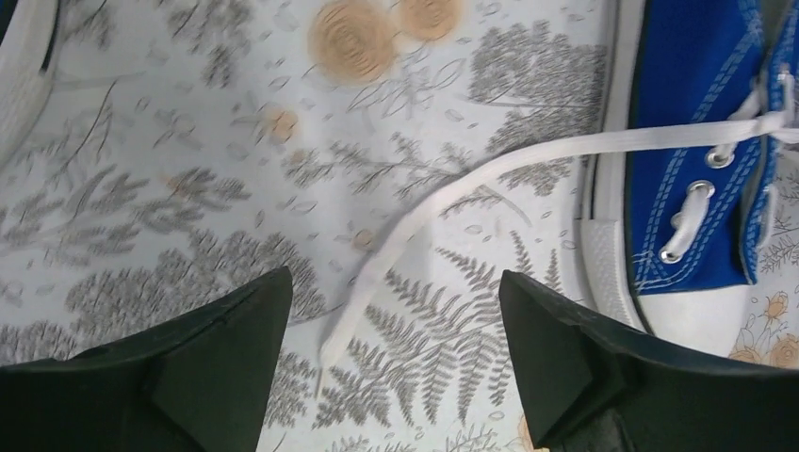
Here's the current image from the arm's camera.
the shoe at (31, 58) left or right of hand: left
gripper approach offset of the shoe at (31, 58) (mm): 61
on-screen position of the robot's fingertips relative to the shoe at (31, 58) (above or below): below
